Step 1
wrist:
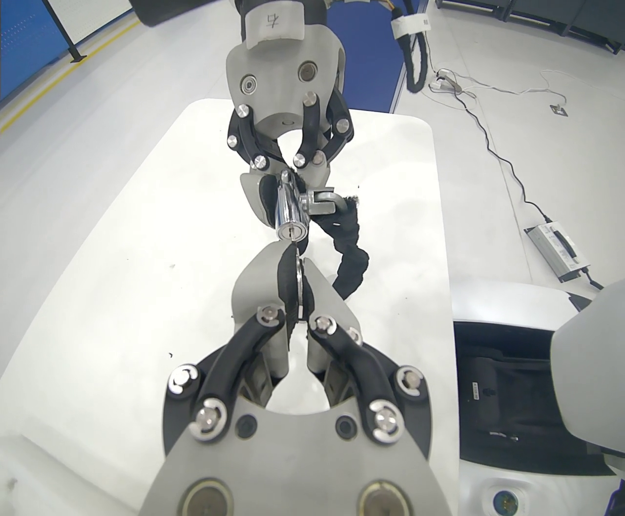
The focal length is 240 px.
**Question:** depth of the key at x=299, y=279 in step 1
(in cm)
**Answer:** 11 centimetres

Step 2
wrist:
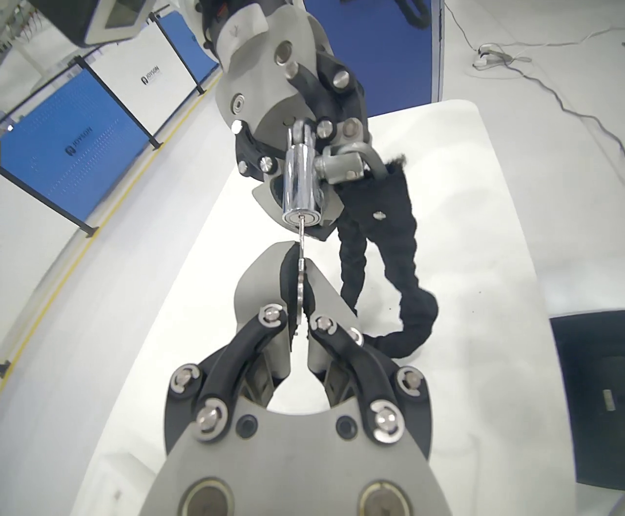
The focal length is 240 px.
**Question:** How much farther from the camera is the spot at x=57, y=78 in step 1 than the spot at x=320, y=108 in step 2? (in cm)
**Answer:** 194 centimetres

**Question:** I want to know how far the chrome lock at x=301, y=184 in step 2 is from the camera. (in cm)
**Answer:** 11 centimetres

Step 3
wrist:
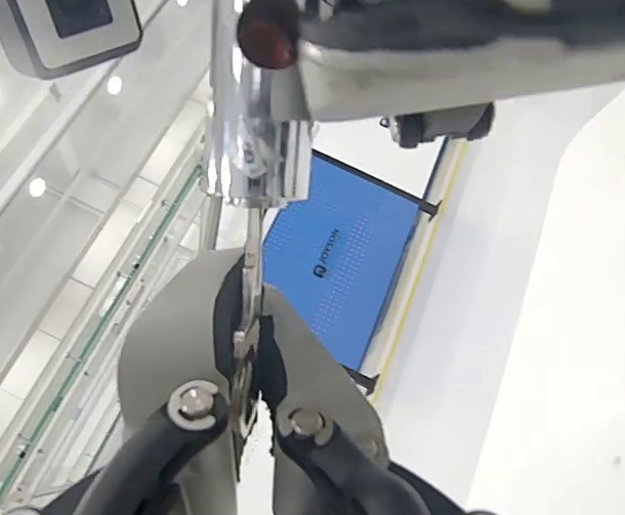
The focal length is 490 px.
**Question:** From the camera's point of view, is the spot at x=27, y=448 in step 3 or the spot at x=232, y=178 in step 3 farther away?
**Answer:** The spot at x=27, y=448 in step 3

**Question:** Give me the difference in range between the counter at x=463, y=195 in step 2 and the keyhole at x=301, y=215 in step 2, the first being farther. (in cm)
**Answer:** 24 centimetres

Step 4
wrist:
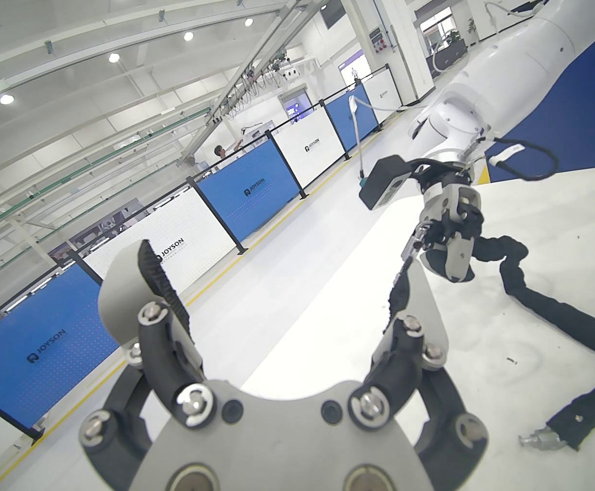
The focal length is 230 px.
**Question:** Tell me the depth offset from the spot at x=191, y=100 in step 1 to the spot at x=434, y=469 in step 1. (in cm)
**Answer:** -149 centimetres

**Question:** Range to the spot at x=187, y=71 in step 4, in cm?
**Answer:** 479 centimetres

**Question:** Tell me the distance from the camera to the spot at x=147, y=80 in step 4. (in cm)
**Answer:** 441 centimetres

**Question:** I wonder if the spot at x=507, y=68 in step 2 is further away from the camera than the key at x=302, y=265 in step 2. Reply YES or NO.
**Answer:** YES

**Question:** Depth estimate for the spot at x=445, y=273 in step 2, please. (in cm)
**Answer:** 30 centimetres

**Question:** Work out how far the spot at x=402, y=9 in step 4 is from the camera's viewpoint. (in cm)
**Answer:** 435 centimetres

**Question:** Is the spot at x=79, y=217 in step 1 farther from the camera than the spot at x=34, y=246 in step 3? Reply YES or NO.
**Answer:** NO

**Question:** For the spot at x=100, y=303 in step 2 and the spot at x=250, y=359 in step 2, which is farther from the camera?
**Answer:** The spot at x=100, y=303 in step 2

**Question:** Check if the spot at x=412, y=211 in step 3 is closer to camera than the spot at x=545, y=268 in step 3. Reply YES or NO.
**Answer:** NO

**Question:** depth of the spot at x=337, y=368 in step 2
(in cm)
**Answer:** 8 centimetres

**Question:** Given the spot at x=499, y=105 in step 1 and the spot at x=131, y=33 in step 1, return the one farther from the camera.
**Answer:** The spot at x=131, y=33 in step 1

